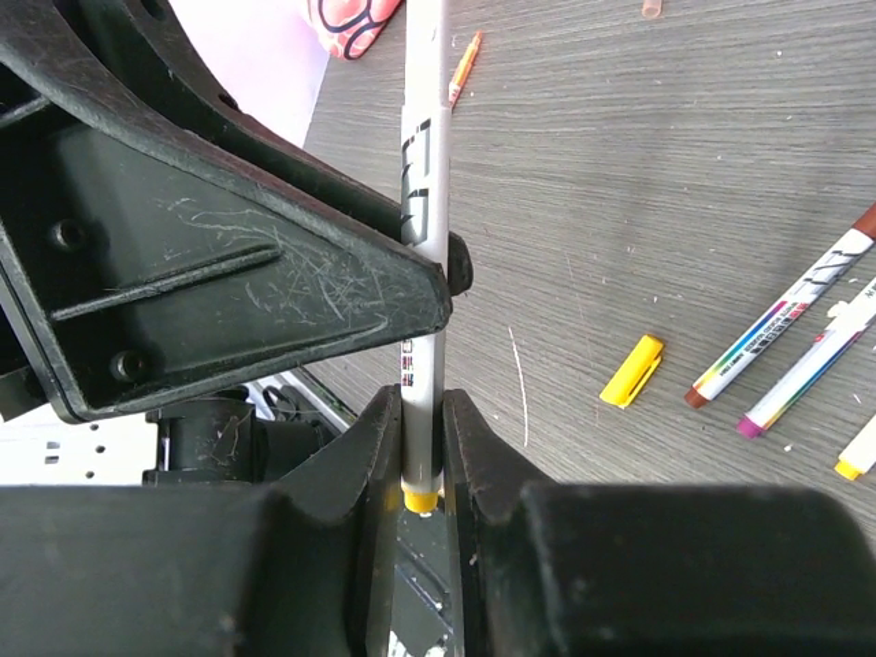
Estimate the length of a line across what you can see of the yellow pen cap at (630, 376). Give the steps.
Real size: about 4.1 cm
Edge pixels: (611, 403), (659, 339)
Size in pixels = sqrt((659 - 611)^2 + (403 - 339)^2) = 80 px
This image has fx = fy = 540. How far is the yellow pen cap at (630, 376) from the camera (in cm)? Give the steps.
Distance from the camera = focal length * real size / size in pixels = 540 * 4.1 / 80 = 27.7 cm
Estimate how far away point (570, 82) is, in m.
0.35
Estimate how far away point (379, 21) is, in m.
0.54
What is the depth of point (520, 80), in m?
0.39
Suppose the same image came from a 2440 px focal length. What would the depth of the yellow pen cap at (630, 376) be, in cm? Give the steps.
Distance from the camera = focal length * real size / size in pixels = 2440 * 4.1 / 80 = 125.0 cm
